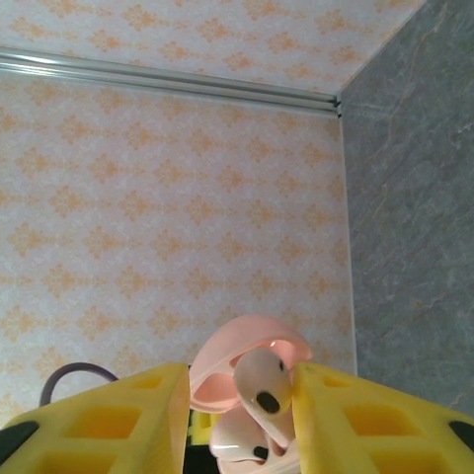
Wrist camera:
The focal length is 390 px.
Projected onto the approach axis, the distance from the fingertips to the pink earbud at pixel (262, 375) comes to 7 millimetres.
